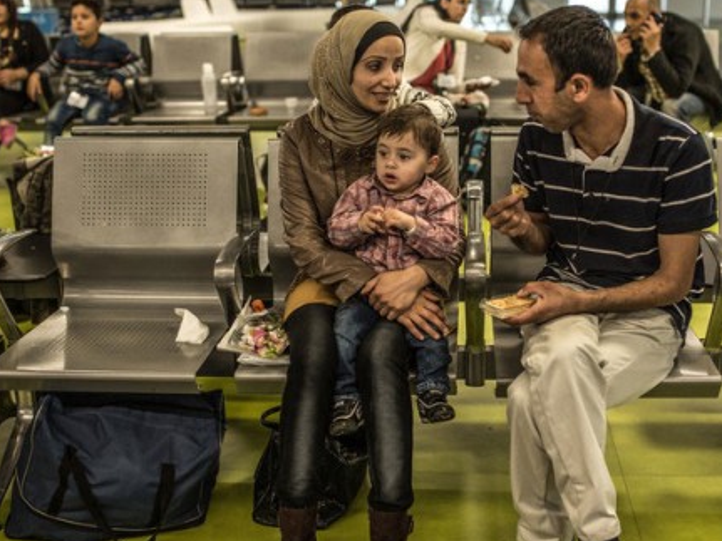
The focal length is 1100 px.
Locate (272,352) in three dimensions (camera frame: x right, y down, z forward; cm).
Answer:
(-23, 21, 289)

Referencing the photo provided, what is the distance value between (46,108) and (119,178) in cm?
425

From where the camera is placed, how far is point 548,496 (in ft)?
8.63

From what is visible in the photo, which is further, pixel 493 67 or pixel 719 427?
pixel 493 67

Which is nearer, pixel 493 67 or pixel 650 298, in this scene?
pixel 650 298

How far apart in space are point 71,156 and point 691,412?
2182 mm

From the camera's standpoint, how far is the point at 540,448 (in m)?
2.60

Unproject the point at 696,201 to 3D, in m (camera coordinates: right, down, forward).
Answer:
(0.82, -0.17, 2.68)

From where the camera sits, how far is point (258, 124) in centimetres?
605

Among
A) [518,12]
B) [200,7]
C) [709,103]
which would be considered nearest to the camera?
[709,103]

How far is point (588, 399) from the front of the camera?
2.55 m

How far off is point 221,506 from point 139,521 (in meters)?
0.25

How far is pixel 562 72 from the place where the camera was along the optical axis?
2.63 m

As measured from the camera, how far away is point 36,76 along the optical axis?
7.26 m

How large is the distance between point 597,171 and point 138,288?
149cm

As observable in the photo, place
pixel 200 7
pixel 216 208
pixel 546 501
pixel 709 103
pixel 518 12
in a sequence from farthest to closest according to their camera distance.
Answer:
pixel 518 12, pixel 200 7, pixel 709 103, pixel 216 208, pixel 546 501

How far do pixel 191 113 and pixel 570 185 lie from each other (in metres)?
4.20

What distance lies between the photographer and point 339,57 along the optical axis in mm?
2951

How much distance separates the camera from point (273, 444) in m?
3.13

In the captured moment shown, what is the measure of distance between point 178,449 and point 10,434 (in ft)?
2.13

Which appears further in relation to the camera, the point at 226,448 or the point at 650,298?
the point at 226,448

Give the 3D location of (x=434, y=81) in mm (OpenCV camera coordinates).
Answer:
(446, -1145, 6662)

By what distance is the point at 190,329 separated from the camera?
3128 millimetres
